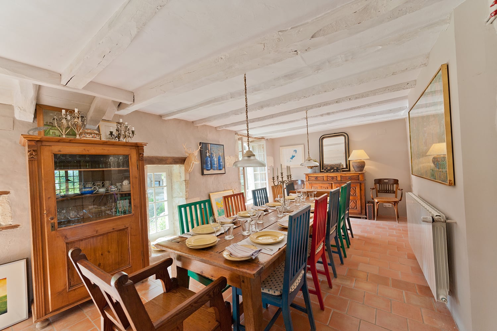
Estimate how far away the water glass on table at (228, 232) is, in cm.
189.7
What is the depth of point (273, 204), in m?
3.139
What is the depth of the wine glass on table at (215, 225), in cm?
200.6
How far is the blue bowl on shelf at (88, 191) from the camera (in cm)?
230.7
